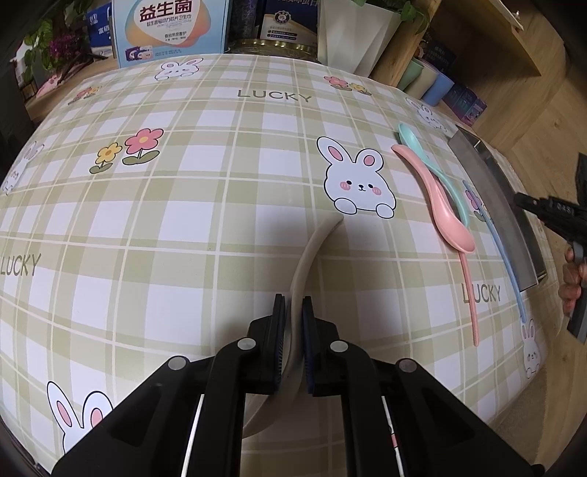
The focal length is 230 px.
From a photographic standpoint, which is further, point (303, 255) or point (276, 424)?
point (303, 255)

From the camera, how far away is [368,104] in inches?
10.93

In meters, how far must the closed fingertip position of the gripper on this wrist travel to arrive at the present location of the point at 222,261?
0.049

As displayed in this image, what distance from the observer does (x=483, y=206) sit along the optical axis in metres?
0.241

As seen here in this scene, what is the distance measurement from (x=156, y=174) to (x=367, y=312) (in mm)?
188

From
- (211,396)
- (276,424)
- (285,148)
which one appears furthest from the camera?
(285,148)

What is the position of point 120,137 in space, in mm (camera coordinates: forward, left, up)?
(162, 177, 109)

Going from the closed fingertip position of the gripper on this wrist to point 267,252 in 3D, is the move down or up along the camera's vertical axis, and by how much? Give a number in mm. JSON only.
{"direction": "up", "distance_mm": 29}

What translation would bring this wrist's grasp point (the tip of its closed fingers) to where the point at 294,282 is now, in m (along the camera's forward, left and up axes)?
(0.001, -0.002, 0.012)

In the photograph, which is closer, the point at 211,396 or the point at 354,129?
the point at 211,396

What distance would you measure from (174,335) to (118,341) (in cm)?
4.0

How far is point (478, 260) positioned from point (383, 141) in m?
0.177

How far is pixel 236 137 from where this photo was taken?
184 mm

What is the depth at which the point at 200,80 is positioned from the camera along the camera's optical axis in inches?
8.96

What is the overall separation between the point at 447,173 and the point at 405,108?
0.160 metres

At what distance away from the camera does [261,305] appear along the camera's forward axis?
12.8 centimetres

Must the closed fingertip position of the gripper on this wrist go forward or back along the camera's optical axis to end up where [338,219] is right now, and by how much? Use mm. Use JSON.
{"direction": "forward", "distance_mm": 35}

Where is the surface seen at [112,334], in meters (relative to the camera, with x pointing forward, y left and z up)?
(0.097, 0.110, -0.055)

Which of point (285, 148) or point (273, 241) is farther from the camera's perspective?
point (285, 148)

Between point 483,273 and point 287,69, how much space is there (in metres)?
0.397

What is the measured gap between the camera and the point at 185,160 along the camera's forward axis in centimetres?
16.3

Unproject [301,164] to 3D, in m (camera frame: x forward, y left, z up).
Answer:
(0.184, -0.008, 0.068)

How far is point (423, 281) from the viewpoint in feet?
0.521

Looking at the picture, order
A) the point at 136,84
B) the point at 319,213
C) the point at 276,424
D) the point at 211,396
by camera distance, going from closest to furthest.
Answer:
the point at 211,396
the point at 276,424
the point at 319,213
the point at 136,84

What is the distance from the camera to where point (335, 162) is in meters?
0.194

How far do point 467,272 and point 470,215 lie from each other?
0.312 feet

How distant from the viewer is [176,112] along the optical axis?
7.47 inches
